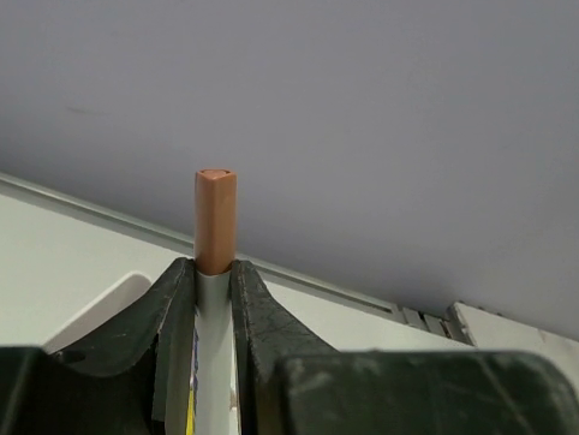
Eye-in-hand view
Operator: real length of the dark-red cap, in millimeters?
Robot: about 29 mm
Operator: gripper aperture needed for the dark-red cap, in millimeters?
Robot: about 11 mm
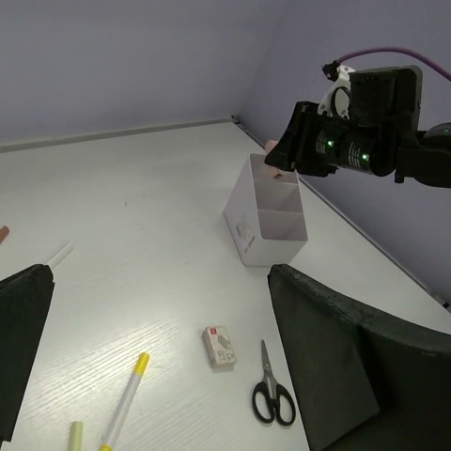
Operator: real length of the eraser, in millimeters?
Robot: about 59 mm
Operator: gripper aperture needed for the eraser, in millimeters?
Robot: about 34 mm
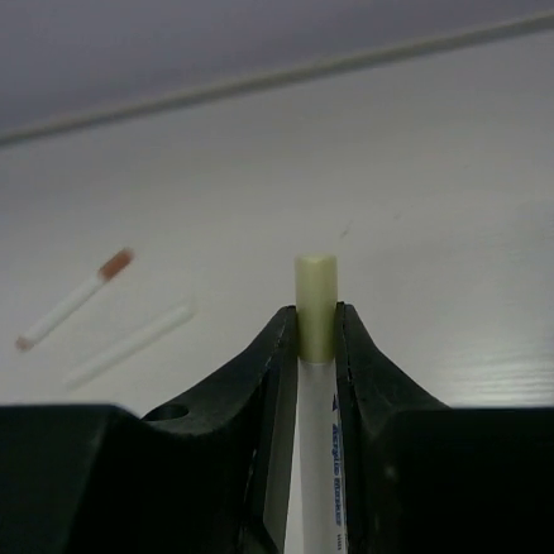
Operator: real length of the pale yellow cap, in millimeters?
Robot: about 31 mm
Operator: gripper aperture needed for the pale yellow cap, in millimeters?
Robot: about 11 mm
